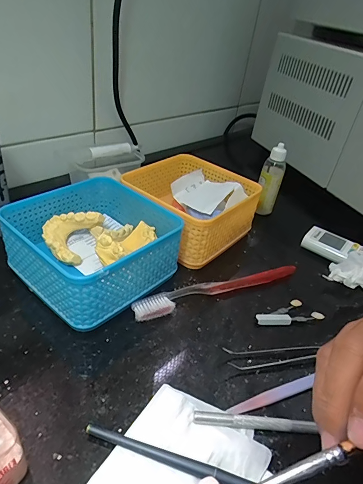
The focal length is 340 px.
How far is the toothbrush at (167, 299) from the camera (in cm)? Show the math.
Opposite edges: (134, 318), (296, 267)
Actual span across the view ≈ 17.2 cm
Apparent span = √((296 − 134)² + (318 − 267)²) = 170 px
Distance from the camera = focal length × actual span / apparent span = 340 × 17.2 / 170 = 34.4 cm
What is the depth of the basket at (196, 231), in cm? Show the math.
Opposite edges: (134, 169), (204, 266)
Actual span across the view ≈ 14.8 cm
Apparent span = √((204 − 134)² + (266 − 169)²) = 120 px
Distance from the camera = focal length × actual span / apparent span = 340 × 14.8 / 120 = 41.9 cm
